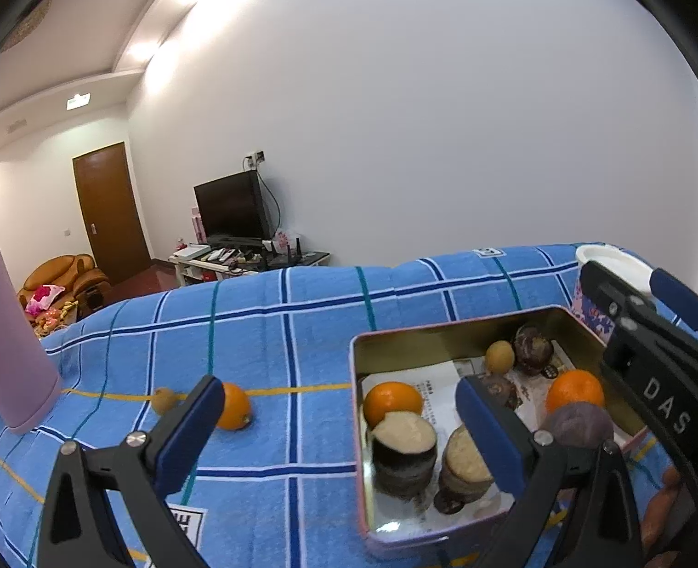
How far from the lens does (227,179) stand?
5.288 ft

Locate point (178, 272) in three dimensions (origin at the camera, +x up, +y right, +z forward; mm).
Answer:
(122, -1526, 2205)

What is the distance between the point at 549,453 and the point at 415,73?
1.32 meters

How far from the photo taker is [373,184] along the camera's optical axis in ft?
4.21

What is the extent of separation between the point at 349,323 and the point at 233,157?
1925 mm

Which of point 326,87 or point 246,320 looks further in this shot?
point 326,87

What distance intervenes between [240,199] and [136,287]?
2476 millimetres

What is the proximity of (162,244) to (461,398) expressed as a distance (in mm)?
3993

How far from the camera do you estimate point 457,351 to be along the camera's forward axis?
224mm

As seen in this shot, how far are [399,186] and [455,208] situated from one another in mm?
273

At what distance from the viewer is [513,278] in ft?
0.87

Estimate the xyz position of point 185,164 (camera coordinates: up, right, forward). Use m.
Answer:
(1.121, -1.482, 2.111)

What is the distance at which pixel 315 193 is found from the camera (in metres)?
1.49

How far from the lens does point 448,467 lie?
0.378ft

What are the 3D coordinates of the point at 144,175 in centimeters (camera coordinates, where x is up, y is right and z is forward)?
(147.4, -265.9, 278.5)

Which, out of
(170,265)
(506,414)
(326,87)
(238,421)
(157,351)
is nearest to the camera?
(506,414)

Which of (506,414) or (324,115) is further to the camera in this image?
(324,115)

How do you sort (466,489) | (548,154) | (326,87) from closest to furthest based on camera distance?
(466,489)
(548,154)
(326,87)

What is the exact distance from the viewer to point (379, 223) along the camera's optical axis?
1352mm

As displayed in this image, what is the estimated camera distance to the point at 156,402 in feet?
0.62

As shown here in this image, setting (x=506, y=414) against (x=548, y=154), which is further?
(x=548, y=154)

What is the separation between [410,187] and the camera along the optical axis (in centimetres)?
119.3

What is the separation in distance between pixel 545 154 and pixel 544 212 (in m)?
0.23
